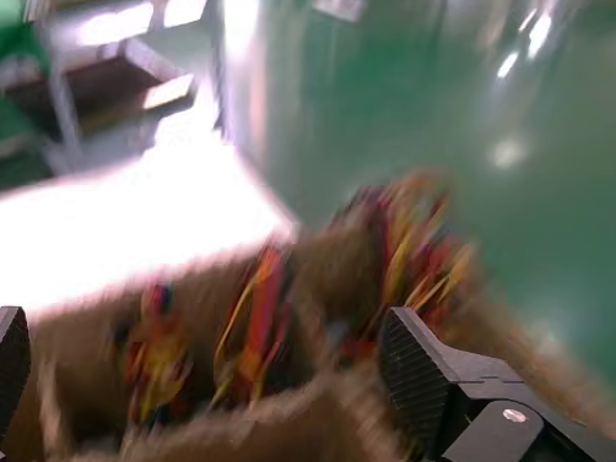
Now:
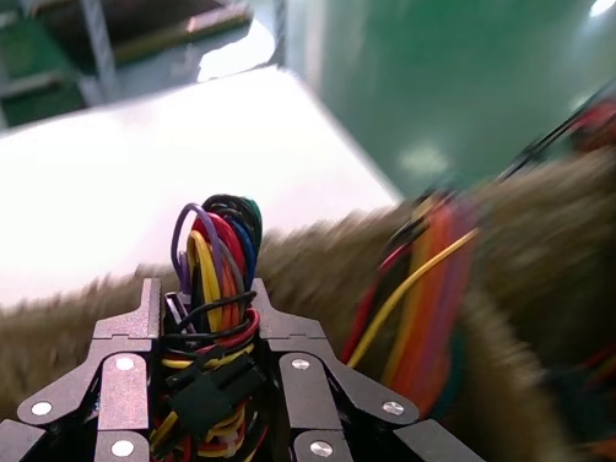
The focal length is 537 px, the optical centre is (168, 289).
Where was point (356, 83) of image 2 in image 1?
[292, 143]
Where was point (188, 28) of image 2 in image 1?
[142, 101]
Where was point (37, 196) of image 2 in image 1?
[26, 253]
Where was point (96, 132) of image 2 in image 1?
[71, 200]
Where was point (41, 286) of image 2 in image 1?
hidden
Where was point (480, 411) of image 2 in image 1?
[303, 352]
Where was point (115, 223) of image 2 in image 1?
[92, 272]
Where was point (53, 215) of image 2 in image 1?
[40, 267]
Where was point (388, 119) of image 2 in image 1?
[321, 174]
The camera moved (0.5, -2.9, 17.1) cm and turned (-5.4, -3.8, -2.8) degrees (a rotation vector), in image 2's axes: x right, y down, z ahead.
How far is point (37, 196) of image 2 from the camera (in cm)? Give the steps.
In image 1: (26, 253)
Lens distortion: small
Without the rotation = (26, 253) rotated by (5.4, 3.8, 2.8) degrees = (65, 197)
Parallax in x = 65 - 37 = 28 px
Pixels from centre = 65 - 168 = -103 px
Depth = (focal length * move right - pixels from centre * move ahead) / parallax = (537 * 0.5 - (-103) * 17.1) / 28 = (268.5 - (-1761.3)) / 28 = 2029.8 / 28 = 72.5 cm
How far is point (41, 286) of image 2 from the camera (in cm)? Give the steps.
In image 1: hidden, so can't triangulate
Depth by eye ~ 61.4 cm
